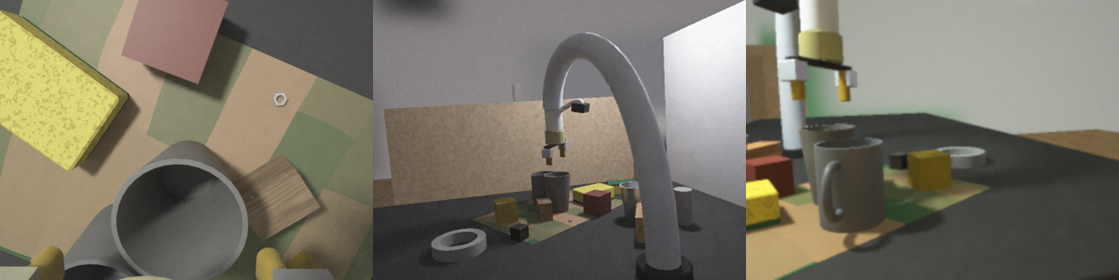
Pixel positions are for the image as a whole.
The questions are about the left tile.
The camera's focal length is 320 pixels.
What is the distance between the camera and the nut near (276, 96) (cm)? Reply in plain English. Along the camera's viewing axis, the nut near (276, 96) is 26.0 centimeters out.
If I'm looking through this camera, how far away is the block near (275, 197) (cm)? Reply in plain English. From where the picture was taken, the block near (275, 197) is about 23.3 centimeters away.
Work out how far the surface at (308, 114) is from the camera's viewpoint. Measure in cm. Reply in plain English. Along the camera's viewing axis, the surface at (308, 114) is 26.7 centimeters out.
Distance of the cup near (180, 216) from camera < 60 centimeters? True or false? True
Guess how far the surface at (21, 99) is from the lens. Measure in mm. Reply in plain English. The depth of the surface at (21, 99) is 238 millimeters.
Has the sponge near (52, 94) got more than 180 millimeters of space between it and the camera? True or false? True
